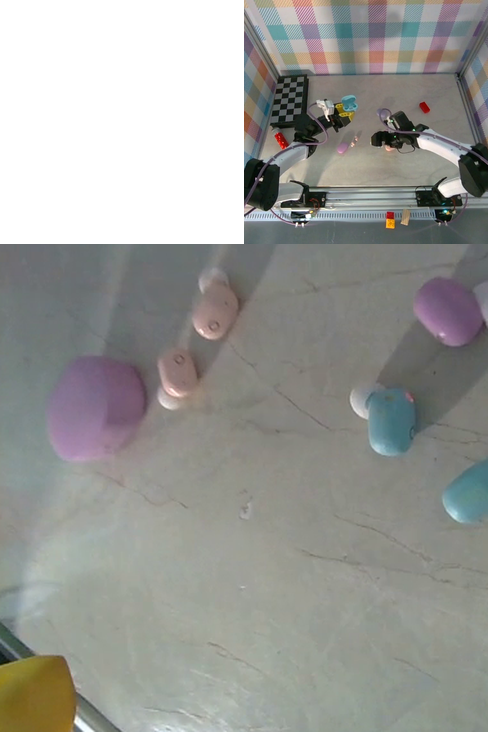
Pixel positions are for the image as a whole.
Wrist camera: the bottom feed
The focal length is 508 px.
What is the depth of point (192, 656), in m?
0.250
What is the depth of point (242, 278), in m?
0.202
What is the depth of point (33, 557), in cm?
33.9
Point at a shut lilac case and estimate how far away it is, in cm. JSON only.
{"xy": [94, 408], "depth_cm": 23.2}
